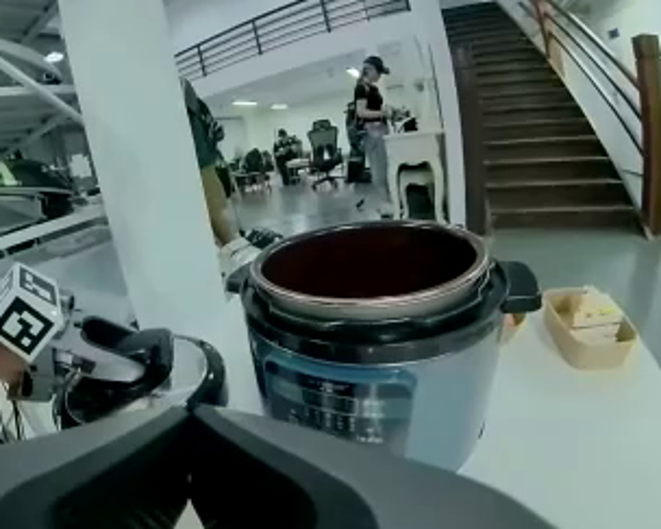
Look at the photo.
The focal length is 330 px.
**distance camera the cooker located at (381, 325)**
23.2 centimetres

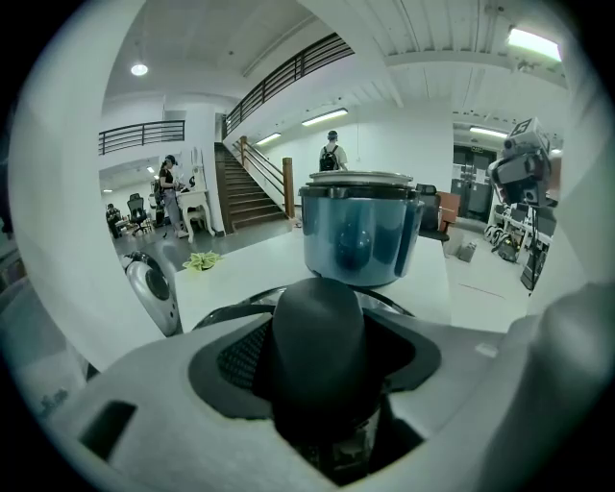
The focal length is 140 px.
**distance camera the spot at pixel (274, 116)**
302.2 centimetres

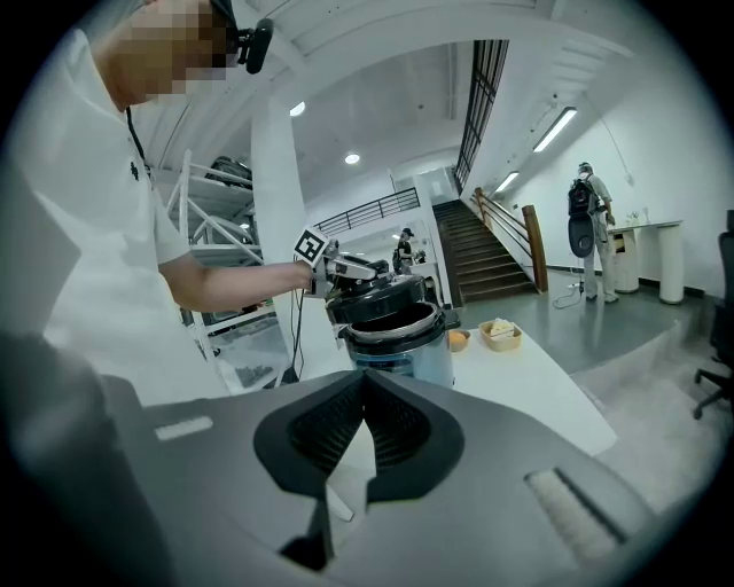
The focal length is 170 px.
**distance camera the lid located at (373, 292)**
31.8 centimetres

